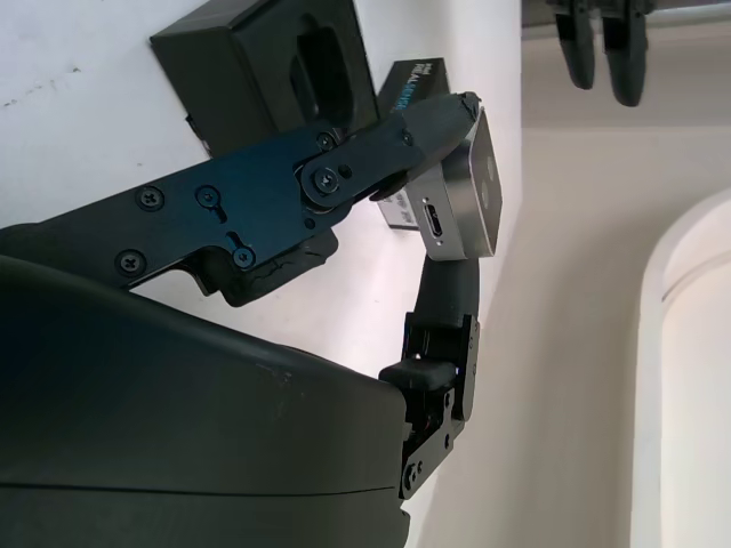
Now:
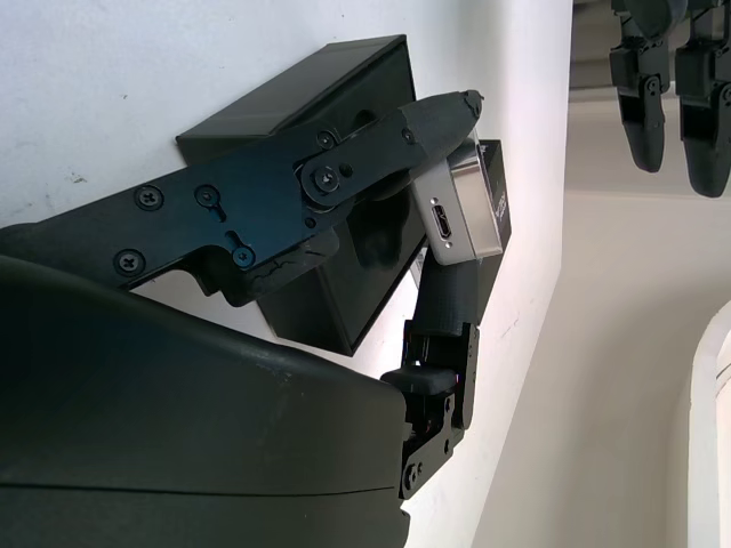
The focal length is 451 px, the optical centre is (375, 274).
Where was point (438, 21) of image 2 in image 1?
out of view
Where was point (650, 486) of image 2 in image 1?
[606, 391]
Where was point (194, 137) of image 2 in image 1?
[167, 36]
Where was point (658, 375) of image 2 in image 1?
[611, 294]
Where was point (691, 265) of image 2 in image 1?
[640, 191]
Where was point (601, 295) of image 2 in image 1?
[558, 226]
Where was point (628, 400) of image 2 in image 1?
[586, 319]
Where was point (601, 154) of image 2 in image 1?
[555, 91]
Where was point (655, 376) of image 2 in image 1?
[608, 295]
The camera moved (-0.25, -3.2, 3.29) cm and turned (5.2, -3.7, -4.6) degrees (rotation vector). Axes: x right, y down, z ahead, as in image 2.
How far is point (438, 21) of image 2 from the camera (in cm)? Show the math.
Same point in image 1: out of view, so can't triangulate
Depth by eye: about 27.3 cm
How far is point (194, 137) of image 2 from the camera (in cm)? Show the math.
Same point in image 1: (167, 36)
Lens distortion: small
Without the rotation = (167, 36) rotated by (-5.2, 3.7, 4.6) degrees = (226, 78)
Shift in y = 78 - 137 = -59 px
Pixels from centre = 78 - 274 = -196 px
Depth = (focal length * move down - pixels from centre * move ahead) / shift = (451 * (-3.2) - (-196) * 3.29) / (-59) = (-1443.2 - (-644.84)) / (-59) = -798.36 / (-59) = 13.5 cm
